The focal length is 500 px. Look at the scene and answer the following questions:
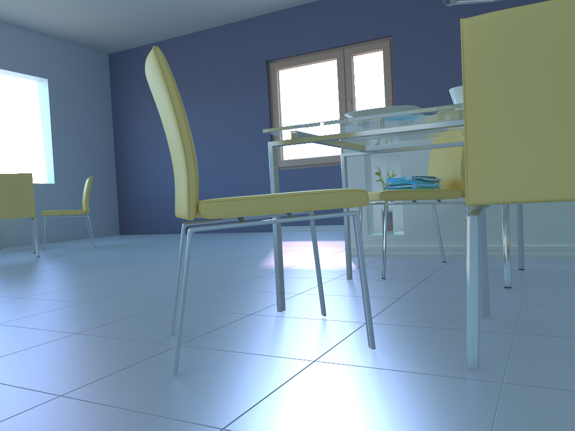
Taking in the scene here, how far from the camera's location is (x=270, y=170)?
5.28 feet

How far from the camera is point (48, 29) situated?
5.81 metres

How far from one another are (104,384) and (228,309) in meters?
0.69

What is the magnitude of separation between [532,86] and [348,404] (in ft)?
2.23

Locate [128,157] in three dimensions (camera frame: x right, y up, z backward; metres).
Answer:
(-2.17, 0.78, -6.79)

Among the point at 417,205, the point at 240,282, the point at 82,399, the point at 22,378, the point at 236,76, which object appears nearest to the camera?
the point at 82,399

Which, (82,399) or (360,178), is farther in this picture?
(360,178)

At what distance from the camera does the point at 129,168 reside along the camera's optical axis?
679 cm

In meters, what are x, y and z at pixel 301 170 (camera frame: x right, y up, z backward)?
(0.15, 0.50, -5.58)

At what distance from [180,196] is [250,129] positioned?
4.86 m

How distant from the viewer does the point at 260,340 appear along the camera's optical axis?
130cm

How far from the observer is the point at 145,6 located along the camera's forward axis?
209 inches

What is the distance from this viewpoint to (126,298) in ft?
6.57

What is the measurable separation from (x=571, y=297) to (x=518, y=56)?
100cm

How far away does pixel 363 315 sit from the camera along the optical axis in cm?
152

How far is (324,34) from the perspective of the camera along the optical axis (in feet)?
17.6

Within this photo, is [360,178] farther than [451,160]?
Yes

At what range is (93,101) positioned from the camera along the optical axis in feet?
21.7

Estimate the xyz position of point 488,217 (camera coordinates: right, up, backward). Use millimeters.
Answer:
(1064, -10, -2640)

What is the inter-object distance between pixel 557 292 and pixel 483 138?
3.15 ft

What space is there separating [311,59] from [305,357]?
4.82 m

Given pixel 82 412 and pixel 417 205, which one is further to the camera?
pixel 417 205

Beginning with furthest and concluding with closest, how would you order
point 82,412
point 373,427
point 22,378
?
point 22,378 > point 82,412 > point 373,427
